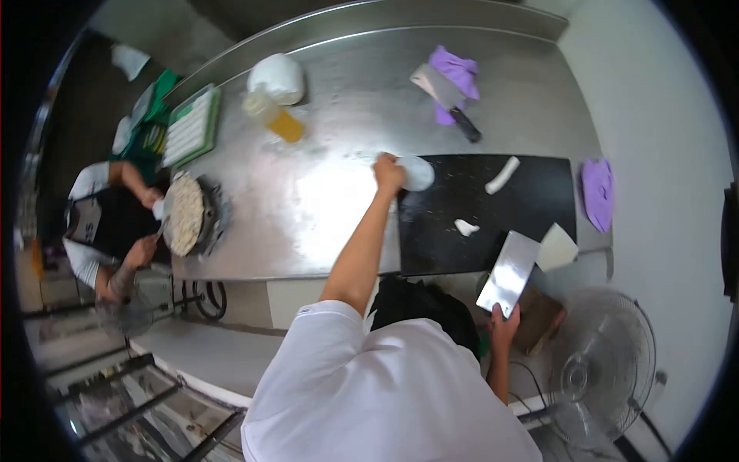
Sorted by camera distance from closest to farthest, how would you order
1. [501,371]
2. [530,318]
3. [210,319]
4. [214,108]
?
[501,371], [214,108], [530,318], [210,319]

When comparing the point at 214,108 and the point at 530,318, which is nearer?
the point at 214,108

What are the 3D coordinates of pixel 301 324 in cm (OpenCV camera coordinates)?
(-10.4, 11.1, 29.4)

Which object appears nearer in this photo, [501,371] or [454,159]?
[501,371]

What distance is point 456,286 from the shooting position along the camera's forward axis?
1.366 meters

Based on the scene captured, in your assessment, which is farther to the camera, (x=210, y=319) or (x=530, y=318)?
(x=210, y=319)

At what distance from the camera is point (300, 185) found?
25.48 inches

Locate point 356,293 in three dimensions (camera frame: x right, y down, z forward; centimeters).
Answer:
(-3.7, 8.3, 37.8)

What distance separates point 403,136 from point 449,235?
0.291 meters

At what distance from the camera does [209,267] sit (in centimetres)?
72.5

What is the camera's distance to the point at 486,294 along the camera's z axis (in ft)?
1.711

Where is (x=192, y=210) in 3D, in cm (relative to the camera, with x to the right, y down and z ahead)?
(-62.1, -10.3, 60.4)

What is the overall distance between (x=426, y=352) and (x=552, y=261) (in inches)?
19.35

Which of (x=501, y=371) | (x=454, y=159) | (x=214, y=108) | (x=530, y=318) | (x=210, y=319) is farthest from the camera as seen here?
(x=210, y=319)

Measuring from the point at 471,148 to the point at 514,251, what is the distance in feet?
0.973

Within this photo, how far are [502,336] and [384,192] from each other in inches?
16.25

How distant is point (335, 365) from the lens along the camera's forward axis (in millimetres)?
239

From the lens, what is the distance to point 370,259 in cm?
41.2

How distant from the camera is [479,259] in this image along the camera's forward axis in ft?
1.909

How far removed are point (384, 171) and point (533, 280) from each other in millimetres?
1062

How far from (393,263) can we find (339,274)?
0.855ft

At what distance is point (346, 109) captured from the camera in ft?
2.024

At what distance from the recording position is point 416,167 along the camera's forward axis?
0.579 m
